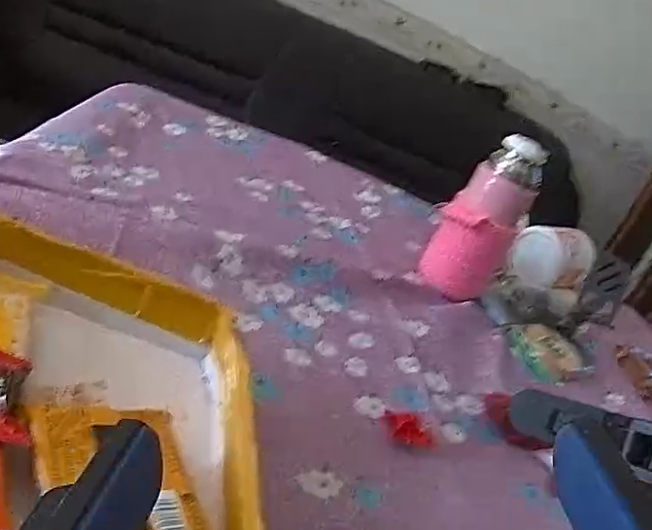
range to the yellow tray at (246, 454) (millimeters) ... 288
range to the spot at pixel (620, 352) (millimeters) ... 710
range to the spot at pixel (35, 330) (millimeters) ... 326
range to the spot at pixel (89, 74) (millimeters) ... 1419
